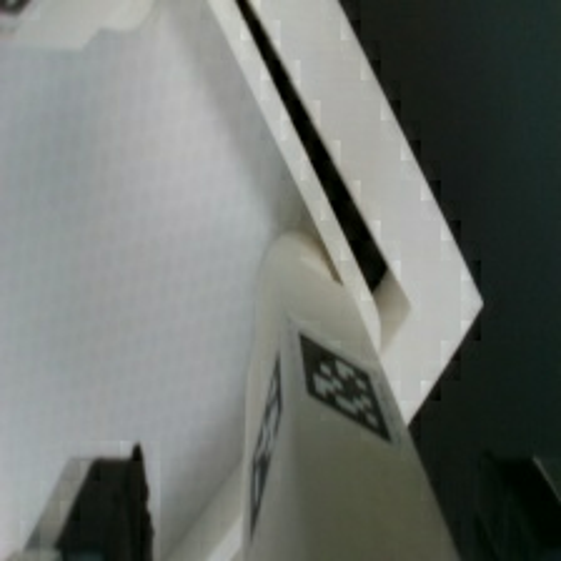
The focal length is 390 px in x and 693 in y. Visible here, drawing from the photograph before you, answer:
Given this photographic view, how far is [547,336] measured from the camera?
18.4 centimetres

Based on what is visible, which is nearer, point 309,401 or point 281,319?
point 309,401

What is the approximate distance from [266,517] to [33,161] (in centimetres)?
13.6

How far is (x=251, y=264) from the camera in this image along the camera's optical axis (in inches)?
6.66

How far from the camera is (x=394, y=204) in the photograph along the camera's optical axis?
14.2cm

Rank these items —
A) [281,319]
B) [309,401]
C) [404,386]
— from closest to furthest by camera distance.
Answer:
[309,401] < [281,319] < [404,386]

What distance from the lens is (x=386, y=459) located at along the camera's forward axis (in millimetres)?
78

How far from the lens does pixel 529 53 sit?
16.3 centimetres

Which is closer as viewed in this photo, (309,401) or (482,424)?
(309,401)

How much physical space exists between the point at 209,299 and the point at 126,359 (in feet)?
0.129

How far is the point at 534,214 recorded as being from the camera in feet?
0.572

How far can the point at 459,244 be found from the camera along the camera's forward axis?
175 mm

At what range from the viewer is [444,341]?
0.150m

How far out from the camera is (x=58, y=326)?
16.9cm

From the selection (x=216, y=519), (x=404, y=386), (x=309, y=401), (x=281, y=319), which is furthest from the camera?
(x=216, y=519)

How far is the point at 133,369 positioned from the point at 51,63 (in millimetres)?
76

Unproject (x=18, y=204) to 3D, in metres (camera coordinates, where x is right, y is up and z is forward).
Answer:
(-0.107, 0.016, 0.160)

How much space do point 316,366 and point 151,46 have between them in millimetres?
106

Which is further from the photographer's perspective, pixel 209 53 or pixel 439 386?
pixel 439 386

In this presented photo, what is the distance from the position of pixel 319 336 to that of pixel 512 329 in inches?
4.86

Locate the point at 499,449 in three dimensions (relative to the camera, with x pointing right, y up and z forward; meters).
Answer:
(0.104, -0.047, 0.193)

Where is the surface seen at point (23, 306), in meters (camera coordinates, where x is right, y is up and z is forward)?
(-0.110, -0.007, 0.167)

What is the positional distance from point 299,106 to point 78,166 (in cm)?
9.0
